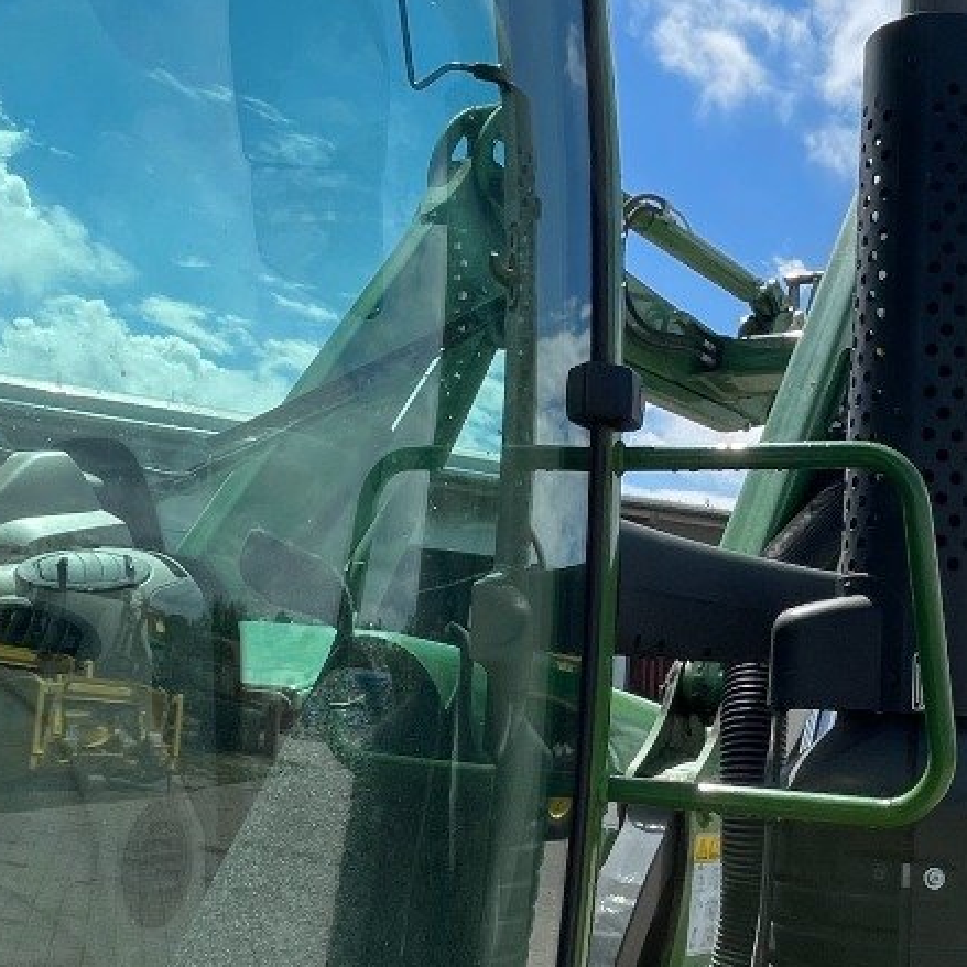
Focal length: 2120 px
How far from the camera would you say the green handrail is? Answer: approx. 1.55 m
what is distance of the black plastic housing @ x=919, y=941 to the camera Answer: approx. 1.61 m
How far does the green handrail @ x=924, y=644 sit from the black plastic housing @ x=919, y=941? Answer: approx. 0.24 m
